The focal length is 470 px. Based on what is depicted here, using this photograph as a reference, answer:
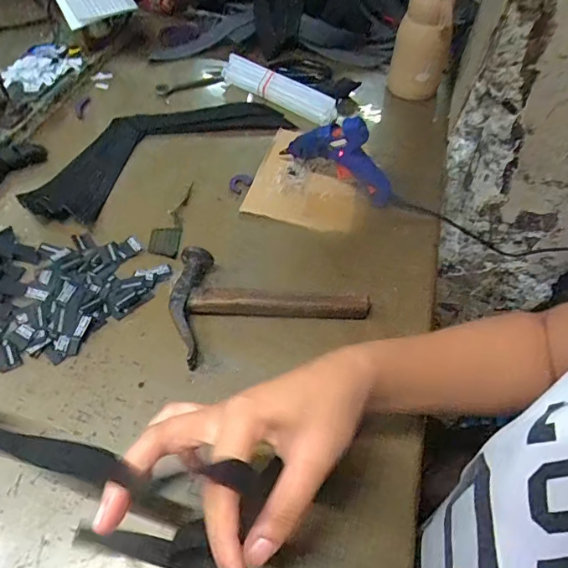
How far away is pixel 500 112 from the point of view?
0.533 m

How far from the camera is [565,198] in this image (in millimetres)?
574

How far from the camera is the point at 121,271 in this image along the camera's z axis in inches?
19.24

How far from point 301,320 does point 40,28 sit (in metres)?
0.666

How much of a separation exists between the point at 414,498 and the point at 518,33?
443 millimetres

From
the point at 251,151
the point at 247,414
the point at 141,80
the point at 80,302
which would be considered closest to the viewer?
the point at 247,414

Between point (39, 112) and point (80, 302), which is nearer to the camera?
point (80, 302)

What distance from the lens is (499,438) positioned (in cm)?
27.7

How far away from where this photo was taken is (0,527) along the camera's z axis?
33.7 cm

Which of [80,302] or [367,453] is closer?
[367,453]

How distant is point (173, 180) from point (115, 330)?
21.4 centimetres

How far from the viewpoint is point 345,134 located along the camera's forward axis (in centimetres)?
51.5

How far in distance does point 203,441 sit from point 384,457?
0.188 metres

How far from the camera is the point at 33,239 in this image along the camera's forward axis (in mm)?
500

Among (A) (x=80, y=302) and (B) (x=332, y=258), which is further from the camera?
(B) (x=332, y=258)

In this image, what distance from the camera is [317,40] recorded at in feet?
2.735

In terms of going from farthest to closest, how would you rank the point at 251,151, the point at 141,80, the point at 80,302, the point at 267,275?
1. the point at 141,80
2. the point at 251,151
3. the point at 267,275
4. the point at 80,302

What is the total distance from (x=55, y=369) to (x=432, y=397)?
1.037 feet

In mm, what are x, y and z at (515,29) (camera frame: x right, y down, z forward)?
(228, -250, 465)

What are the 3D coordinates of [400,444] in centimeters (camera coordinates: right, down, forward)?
(9.5, 13.1, 38.6)

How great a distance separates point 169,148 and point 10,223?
0.683 ft

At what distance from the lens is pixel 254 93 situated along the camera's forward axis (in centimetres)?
70.2

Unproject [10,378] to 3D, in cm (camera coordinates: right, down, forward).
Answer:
(-23.6, 8.1, 40.8)
